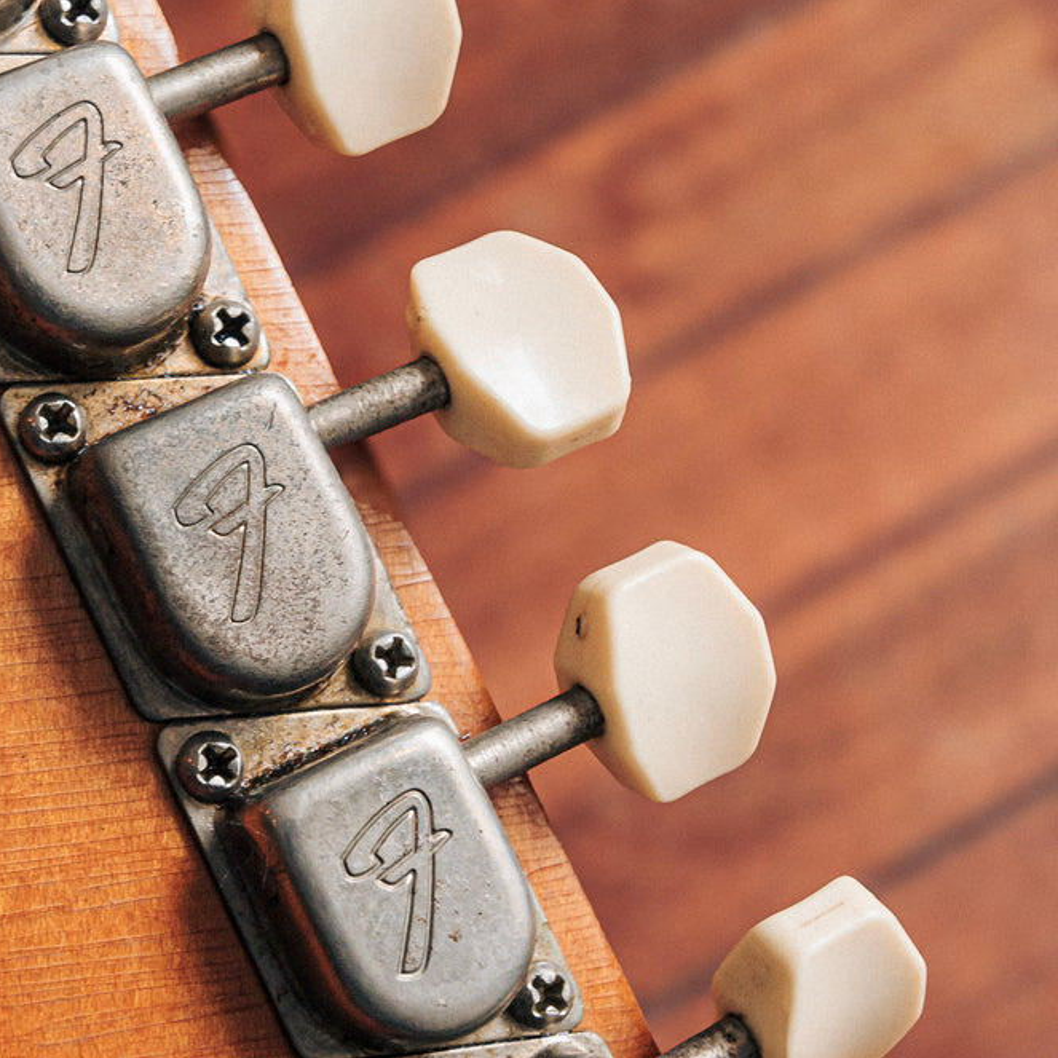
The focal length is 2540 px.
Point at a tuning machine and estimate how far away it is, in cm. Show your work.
Position in the image: (272, 501)
Opposite edges: (91, 605), (616, 316)
Apparent size = √((616 - 91)² + (605 - 316)²) = 599 px
Physical size ≈ 3.9 cm
Depth = focal length · physical size / apparent size = 2540 · 3.9 / 599 = 16.5 cm
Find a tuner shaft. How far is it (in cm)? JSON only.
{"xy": [221, 77], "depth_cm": 17.8}
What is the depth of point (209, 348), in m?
0.174
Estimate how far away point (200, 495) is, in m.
0.165
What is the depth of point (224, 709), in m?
0.171
